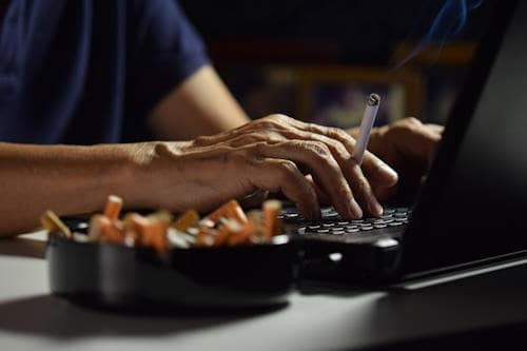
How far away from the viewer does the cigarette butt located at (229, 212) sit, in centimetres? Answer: 90.7 centimetres
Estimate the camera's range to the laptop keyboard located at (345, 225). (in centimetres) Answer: 101.4 centimetres
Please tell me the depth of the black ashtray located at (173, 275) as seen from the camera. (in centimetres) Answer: 82.0 centimetres
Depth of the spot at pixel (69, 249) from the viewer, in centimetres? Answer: 84.3 centimetres
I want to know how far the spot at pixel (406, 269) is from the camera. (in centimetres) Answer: 90.3 centimetres
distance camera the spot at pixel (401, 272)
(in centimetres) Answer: 90.6 centimetres
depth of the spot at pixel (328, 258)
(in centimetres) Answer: 91.9 centimetres
